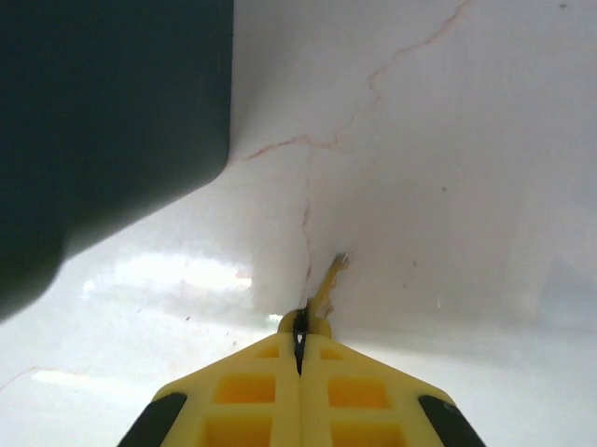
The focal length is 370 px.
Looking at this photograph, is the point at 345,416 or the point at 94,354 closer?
the point at 345,416

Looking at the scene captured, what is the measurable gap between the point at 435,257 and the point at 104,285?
0.10 meters

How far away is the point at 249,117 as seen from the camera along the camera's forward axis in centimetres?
8.9

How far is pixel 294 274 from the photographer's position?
10.0 centimetres

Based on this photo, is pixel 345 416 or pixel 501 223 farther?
pixel 501 223

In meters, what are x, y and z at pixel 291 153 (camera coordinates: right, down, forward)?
(-0.001, -0.017, 0.090)

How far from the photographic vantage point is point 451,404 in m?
0.06

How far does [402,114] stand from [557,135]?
0.114 ft

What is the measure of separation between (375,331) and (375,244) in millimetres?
26

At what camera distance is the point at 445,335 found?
0.10 m

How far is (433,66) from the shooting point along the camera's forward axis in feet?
0.26

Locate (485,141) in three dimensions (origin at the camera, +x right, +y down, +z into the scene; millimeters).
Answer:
(44, -19, 84)

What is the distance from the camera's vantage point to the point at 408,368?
0.10 metres

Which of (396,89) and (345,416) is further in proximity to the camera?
(396,89)

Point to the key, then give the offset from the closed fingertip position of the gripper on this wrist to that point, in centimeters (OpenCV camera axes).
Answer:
[328,279], offset (0.7, -1.8, 0.5)

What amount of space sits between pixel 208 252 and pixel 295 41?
58mm

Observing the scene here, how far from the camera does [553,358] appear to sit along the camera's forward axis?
3.86 inches

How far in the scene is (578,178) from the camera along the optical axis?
84mm
